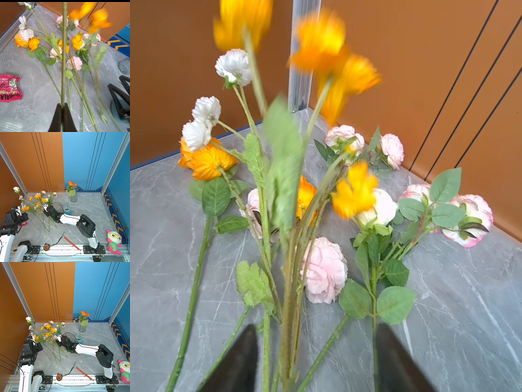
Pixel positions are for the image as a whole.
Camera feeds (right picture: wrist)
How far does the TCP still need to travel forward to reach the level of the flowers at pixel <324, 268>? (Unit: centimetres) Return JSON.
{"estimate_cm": 14.5}
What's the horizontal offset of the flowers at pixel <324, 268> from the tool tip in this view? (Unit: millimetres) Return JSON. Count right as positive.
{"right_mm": 12}
